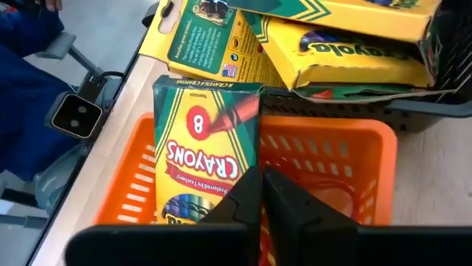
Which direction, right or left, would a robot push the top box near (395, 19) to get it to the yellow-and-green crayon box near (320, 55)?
Left
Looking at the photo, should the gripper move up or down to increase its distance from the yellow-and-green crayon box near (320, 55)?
Down
